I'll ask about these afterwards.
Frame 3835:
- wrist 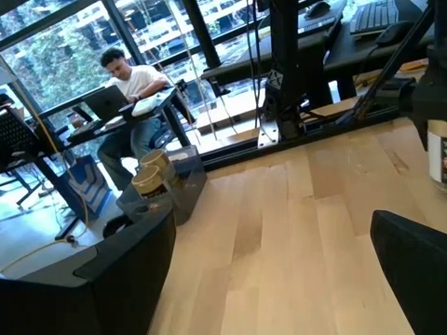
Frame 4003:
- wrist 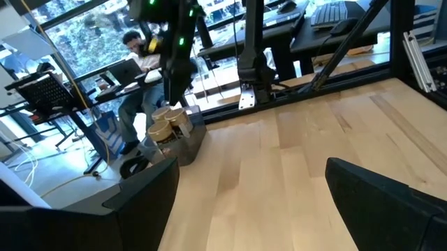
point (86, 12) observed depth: 11 ft.
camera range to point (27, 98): 7 ft.
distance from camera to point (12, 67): 11 ft.
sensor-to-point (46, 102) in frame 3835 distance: 12 ft.
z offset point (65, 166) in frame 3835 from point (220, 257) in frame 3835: 8 ft.
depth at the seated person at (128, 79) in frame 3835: 9 ft.
